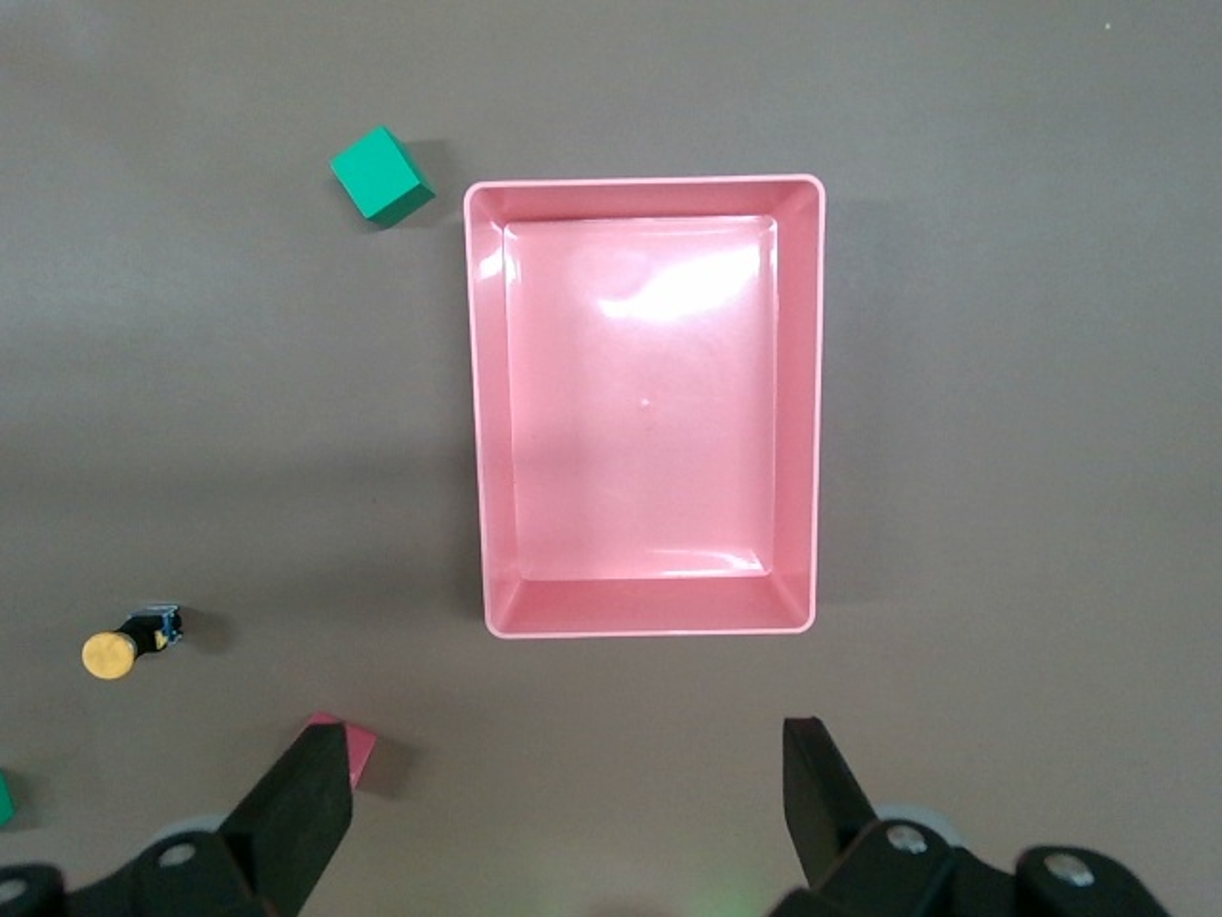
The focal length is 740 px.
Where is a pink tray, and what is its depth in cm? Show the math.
Position in the image: (487, 411)
Endpoints: (644, 181), (653, 635)
Apparent span = sqrt((653 - 644)^2 + (635 - 181)^2) = 454 px
True span ≈ 32.6 cm
Distance from the camera = focal length * true span / apparent span = 740 * 32.6 / 454 = 53.1 cm
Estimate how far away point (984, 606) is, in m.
0.64
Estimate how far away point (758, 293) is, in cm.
59.3
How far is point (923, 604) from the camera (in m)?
0.64
